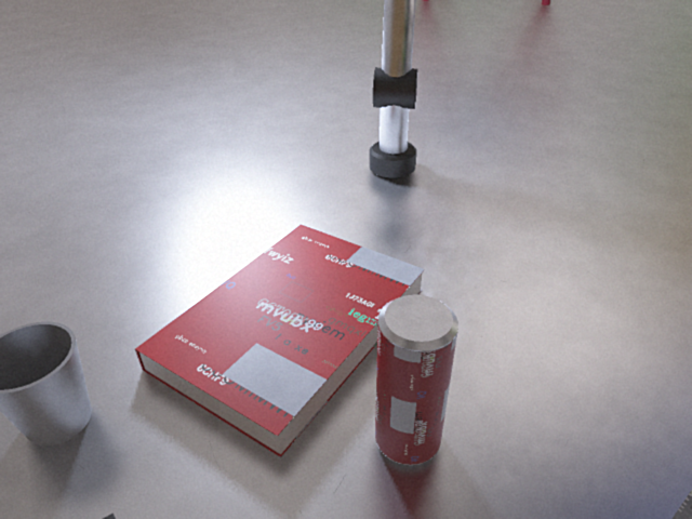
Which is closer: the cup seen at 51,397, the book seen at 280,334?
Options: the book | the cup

the cup

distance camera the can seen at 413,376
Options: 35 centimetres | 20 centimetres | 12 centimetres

35 centimetres

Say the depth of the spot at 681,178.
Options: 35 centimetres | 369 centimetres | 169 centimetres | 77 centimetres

77 centimetres

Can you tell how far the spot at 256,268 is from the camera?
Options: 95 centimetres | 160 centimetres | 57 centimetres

57 centimetres

